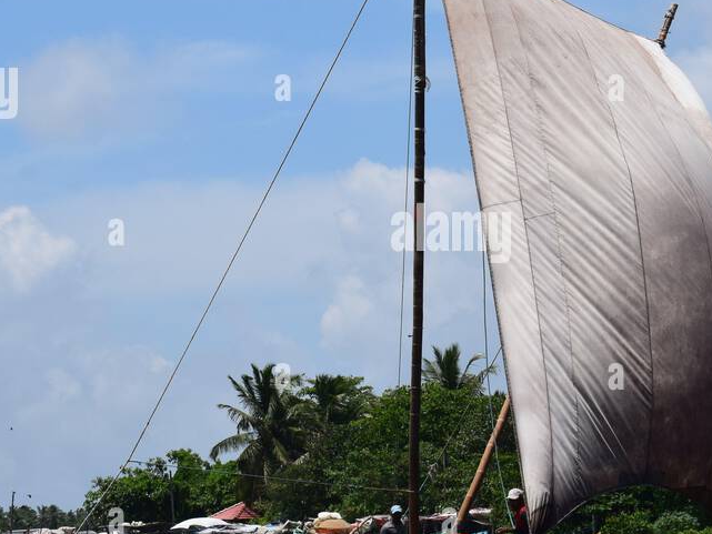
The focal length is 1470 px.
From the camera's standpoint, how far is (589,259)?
26024 millimetres

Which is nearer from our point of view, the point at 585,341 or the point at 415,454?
the point at 585,341

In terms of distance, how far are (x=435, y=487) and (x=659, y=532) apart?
1055cm

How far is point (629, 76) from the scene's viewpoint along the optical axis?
29.3 m

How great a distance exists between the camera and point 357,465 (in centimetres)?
7516

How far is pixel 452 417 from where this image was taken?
74.2 metres

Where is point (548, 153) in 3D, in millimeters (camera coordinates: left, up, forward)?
(-3545, 2092, 27027)

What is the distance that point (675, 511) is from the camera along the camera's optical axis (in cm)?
6662

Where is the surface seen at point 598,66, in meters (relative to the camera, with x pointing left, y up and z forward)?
(-4.77, 3.96, 28.80)

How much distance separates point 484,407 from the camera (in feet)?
232

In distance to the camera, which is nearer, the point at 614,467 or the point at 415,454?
the point at 614,467

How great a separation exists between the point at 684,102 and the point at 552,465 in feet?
29.3

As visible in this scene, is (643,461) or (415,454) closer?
(643,461)

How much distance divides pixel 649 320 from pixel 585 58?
5916 mm

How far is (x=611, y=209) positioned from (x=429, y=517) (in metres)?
37.9

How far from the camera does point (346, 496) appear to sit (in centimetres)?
7630

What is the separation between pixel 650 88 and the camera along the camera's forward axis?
2938 cm

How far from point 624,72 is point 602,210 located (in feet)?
13.9

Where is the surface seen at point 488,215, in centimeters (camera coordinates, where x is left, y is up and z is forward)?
(-242, 94, 2688)

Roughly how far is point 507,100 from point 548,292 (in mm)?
4039

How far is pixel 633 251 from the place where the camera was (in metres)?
26.0
